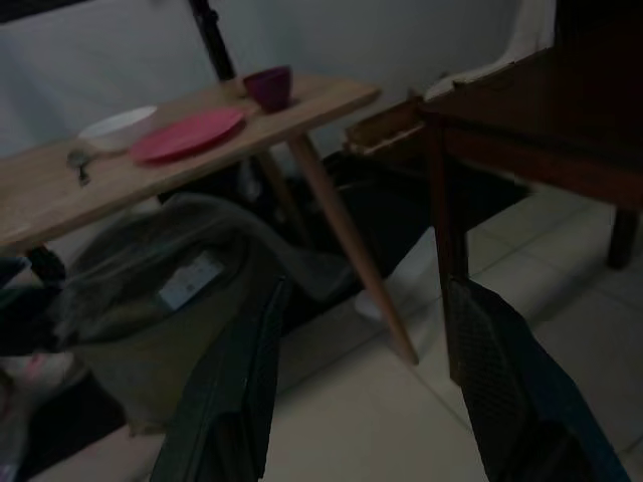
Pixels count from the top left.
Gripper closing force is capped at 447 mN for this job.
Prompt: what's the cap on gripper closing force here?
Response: The closing force is capped at 447 mN.

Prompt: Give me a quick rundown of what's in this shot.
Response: A dim room with some tableware on a light wood table, a big fabric bag or basket under it, a dark wood table or chair on the right, a tiled floor, and two dark gripper fingers in front.

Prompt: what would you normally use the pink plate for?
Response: serving or holding food

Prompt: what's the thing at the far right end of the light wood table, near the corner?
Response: It's a dark purple cup or small bowl.

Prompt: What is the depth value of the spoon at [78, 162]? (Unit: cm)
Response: 76.1 centimeters

